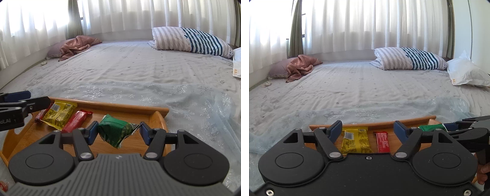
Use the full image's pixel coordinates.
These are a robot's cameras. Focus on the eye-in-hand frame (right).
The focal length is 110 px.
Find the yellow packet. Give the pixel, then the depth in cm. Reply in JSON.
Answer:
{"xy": [355, 141], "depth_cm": 23.3}

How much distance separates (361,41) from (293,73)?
94.5 cm

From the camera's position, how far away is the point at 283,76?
0.767 meters

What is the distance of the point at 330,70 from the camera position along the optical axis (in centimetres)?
92.9

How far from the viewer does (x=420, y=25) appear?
4.141 ft

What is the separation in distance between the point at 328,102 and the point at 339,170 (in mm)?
413

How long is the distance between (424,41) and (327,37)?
135.9 cm

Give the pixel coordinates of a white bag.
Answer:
(466, 73)

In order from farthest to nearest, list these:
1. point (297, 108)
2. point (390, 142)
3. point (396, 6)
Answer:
point (396, 6) → point (297, 108) → point (390, 142)

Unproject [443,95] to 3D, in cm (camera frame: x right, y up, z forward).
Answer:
(40.7, -0.4, 52.0)

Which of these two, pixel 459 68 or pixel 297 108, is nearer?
pixel 297 108

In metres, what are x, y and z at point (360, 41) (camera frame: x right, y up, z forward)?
(-0.106, 0.697, 1.351)

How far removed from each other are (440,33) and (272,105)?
2054 millimetres

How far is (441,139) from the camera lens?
78 mm

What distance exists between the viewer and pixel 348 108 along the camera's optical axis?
0.395 metres

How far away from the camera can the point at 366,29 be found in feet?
4.227

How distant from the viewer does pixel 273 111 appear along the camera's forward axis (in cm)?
33.8

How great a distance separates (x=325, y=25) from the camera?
3.949ft

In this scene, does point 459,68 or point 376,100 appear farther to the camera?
point 459,68
